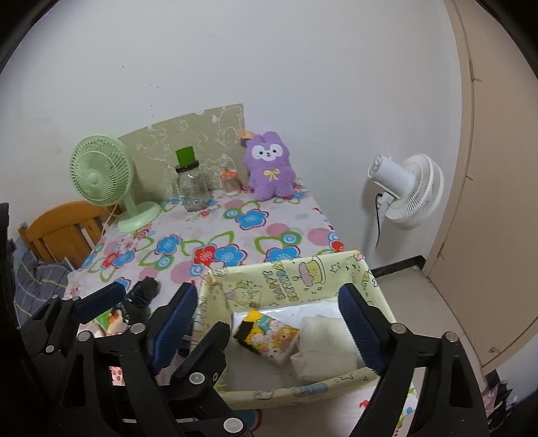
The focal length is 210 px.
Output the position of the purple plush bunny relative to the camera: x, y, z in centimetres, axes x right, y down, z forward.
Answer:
(-0.3, -20.2, 57.2)
